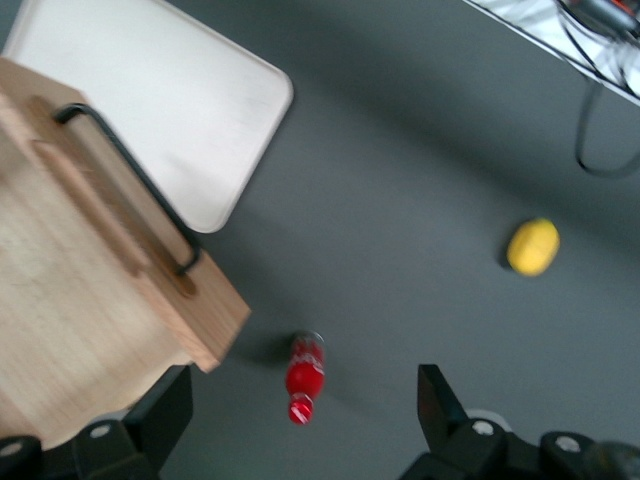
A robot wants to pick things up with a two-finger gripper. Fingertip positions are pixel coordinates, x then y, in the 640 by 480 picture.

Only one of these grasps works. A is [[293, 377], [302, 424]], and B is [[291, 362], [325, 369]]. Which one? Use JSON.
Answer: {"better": "A", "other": "misses"}

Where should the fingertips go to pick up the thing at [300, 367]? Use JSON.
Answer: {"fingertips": [[284, 393], [319, 399]]}

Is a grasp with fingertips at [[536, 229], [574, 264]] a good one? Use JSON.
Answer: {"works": false, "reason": "finger_hits_object"}

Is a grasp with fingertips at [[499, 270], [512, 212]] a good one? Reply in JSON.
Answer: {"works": false, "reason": "slips"}

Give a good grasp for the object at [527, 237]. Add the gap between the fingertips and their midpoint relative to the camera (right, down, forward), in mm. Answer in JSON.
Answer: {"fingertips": [[517, 273], [531, 215]], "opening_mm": 90, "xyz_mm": [304, 7, 582]}

